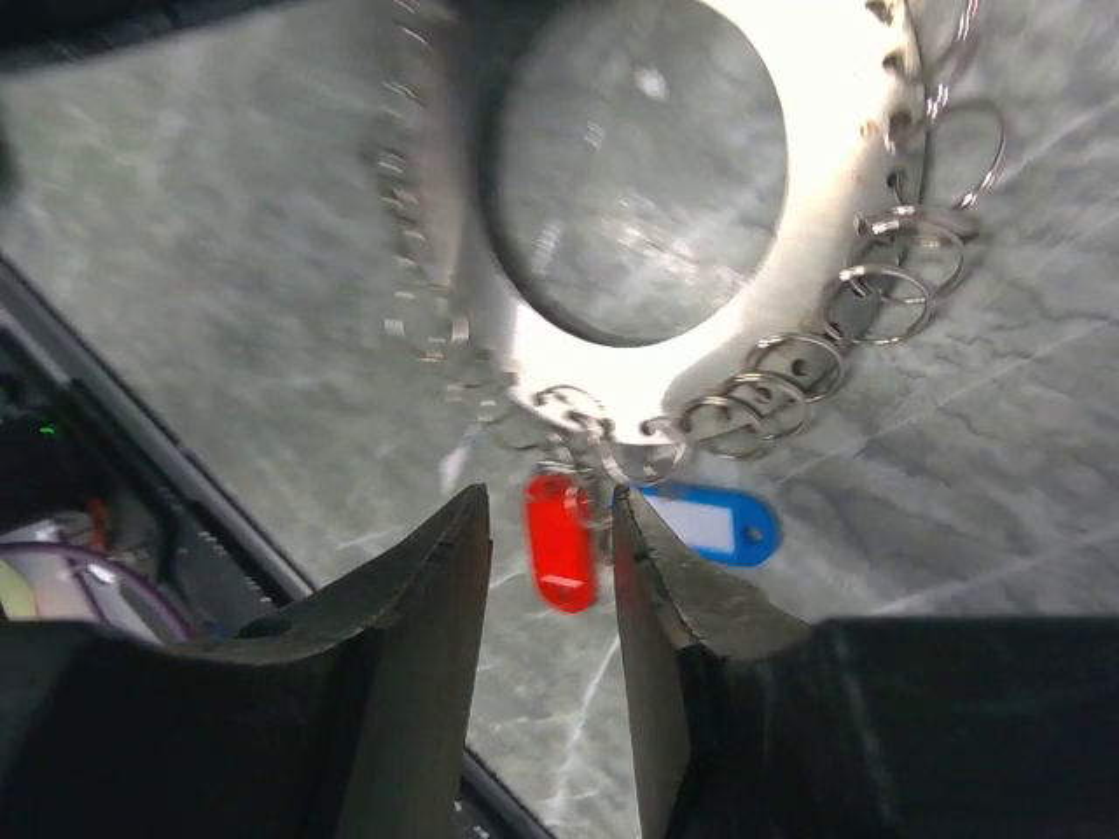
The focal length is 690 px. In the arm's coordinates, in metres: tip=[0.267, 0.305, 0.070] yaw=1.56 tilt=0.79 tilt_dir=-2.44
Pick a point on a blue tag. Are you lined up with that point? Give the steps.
Blue tag: pixel (731, 528)
Where the gripper would land if lowered straight down: (662, 433)
Gap right in the picture: about 0.022 m
Gap up in the picture: about -0.024 m
Picture right, in the arm's axes = (cos(yaw), sin(yaw)) = (cos(1.56), sin(1.56)) = (0.011, 1.000)
Picture up, in the arm's axes = (-sin(yaw), cos(yaw)) = (-1.000, 0.011)
Move = gap right * picture right + gap up * picture up = 0.022 * (0.011, 1.000) + (-0.024) * (-1.000, 0.011) = (0.024, 0.022) m
New position = tip + move = (0.267, 0.305) + (0.024, 0.022) = (0.291, 0.327) m
Length of the move = sqrt(0.024^2 + 0.022^2) = 0.033 m
Lined up (within 0.02 m)? 0.033 >= 0.02, so no
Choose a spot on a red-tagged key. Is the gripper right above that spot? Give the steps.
Red-tagged key: pixel (556, 507)
Where the gripper would land if lowered straight down: (662, 433)
Gap right in the picture: about -0.033 m
Gap up in the picture: about -0.029 m
Picture right, in the arm's axes = (cos(yaw), sin(yaw)) = (cos(1.56), sin(1.56)) = (0.011, 1.000)
Picture up, in the arm's axes = (-sin(yaw), cos(yaw)) = (-1.000, 0.011)
Move = gap right * picture right + gap up * picture up = -0.033 * (0.011, 1.000) + (-0.029) * (-1.000, 0.011) = (0.029, -0.033) m
New position = tip + move = (0.267, 0.305) + (0.029, -0.033) = (0.296, 0.272) m
Length of the move = sqrt(0.029^2 + (-0.033)^2) = 0.044 m
Lined up (within 0.02 m)? 0.044 >= 0.02, so no
